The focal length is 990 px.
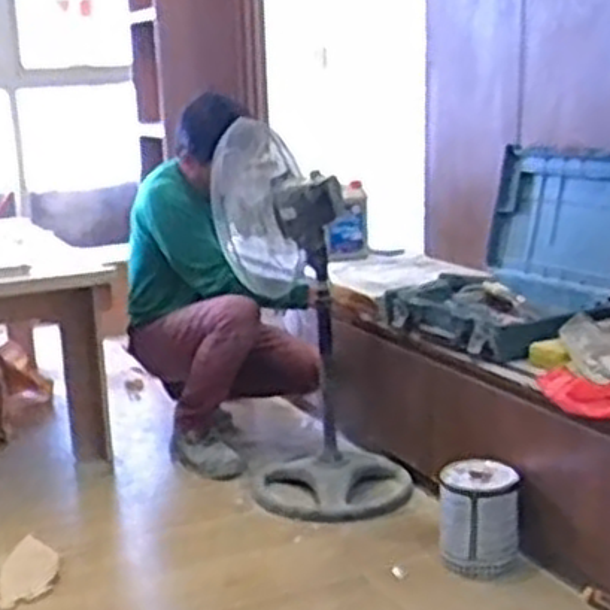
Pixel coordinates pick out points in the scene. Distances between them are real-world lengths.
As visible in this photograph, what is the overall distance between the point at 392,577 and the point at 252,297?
904 millimetres

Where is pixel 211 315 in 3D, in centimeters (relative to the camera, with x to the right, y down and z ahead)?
(-25.3, 3.0, 266.0)

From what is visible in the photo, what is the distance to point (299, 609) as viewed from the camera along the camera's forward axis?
196.2 centimetres

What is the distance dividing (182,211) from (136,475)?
2.470 ft

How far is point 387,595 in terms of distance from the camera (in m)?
2.000

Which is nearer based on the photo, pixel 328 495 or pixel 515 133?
pixel 328 495

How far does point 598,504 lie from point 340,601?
0.547 metres

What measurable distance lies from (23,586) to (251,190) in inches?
42.57

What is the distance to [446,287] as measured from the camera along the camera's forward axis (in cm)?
254.8

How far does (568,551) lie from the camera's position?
197.6 cm

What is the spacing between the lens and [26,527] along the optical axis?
101.12 inches

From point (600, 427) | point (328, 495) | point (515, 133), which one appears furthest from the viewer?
point (515, 133)

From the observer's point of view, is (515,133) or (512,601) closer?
(512,601)

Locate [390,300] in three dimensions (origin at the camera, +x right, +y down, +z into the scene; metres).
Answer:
(0.217, -0.009, 2.562)

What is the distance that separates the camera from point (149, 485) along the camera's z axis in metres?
2.713

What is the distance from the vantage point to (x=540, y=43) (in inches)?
103.88

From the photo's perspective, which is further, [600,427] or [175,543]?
[175,543]

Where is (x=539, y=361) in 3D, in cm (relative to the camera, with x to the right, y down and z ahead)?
(50.3, 12.4, 214.8)

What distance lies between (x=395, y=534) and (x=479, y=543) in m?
0.283

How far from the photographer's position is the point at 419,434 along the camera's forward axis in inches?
109.93

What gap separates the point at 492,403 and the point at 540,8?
106.7 cm

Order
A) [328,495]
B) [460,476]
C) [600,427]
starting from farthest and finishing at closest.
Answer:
[328,495], [460,476], [600,427]

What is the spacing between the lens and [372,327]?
2.668 metres
